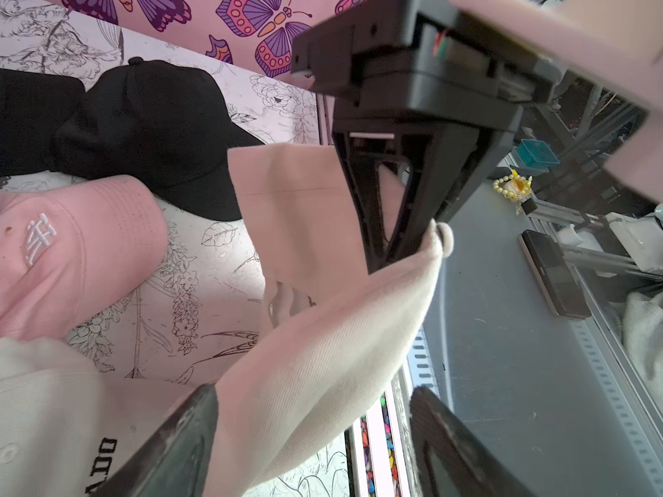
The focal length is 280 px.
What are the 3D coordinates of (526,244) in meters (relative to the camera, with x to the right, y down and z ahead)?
(0.404, -0.008, 0.606)

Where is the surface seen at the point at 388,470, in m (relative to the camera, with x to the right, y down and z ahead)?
(0.059, 0.221, 0.304)

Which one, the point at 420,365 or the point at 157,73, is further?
the point at 420,365

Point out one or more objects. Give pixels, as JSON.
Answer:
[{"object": "cream cap", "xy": [341, 327]}]

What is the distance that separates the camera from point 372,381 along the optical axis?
0.383ft

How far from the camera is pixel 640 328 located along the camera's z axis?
2.195 feet

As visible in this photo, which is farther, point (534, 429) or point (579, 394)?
point (579, 394)

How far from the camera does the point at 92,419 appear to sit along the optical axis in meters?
0.186

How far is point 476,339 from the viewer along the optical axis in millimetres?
441

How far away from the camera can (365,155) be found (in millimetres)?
134

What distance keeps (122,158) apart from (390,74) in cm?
32.7

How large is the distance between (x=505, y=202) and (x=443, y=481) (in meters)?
0.722

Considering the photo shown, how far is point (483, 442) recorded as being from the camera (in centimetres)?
36.3

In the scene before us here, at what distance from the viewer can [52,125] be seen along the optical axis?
304 mm

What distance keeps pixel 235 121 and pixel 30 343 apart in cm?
38.6

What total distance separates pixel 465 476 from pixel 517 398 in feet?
1.468

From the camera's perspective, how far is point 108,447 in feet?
0.624

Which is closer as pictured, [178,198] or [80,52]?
[178,198]
